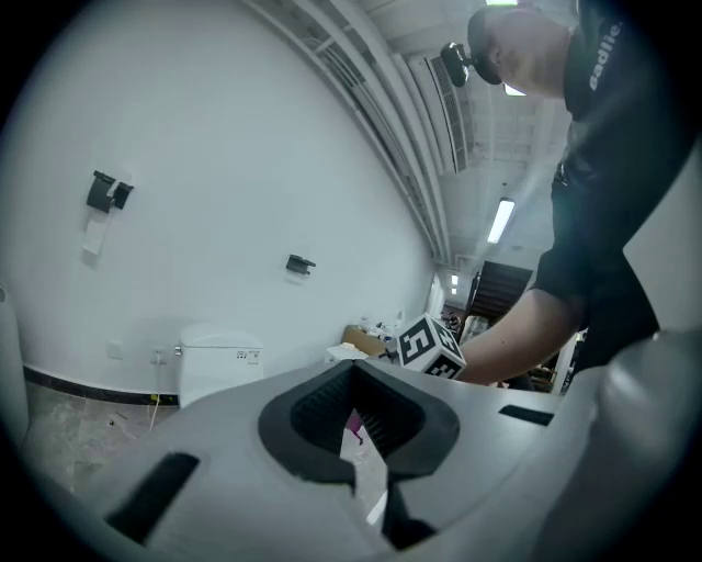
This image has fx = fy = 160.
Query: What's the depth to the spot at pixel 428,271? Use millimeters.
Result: 4098 millimeters
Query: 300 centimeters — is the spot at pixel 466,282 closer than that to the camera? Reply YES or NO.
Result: NO
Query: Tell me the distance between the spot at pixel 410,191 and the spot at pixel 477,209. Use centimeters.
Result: 121.5 centimeters
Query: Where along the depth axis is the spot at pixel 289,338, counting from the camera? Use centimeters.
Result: 120.4 centimeters
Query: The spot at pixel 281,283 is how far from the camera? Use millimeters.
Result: 1075 millimeters
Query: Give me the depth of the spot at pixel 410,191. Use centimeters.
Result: 212.6 centimeters
